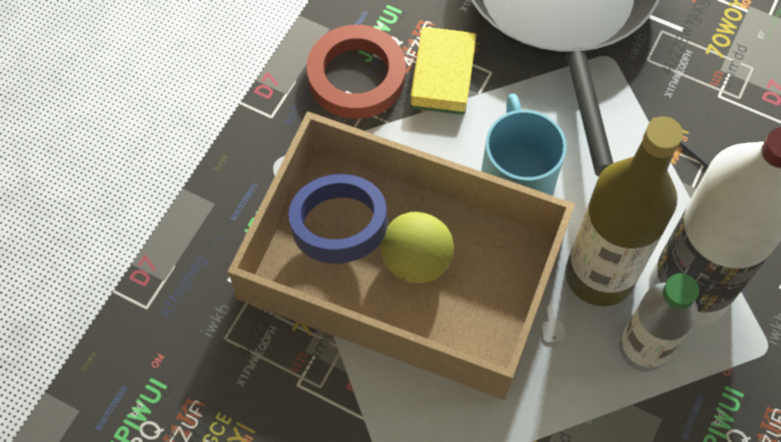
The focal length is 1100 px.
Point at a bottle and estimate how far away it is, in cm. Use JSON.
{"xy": [625, 218], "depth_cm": 98.8}
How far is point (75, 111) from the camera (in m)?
2.004
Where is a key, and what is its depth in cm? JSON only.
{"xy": [553, 328], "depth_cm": 114.9}
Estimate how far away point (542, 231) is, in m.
1.197
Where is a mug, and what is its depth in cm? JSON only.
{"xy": [525, 148], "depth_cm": 124.0}
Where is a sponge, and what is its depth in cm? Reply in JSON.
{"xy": [443, 71], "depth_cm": 125.9}
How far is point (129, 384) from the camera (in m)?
1.125
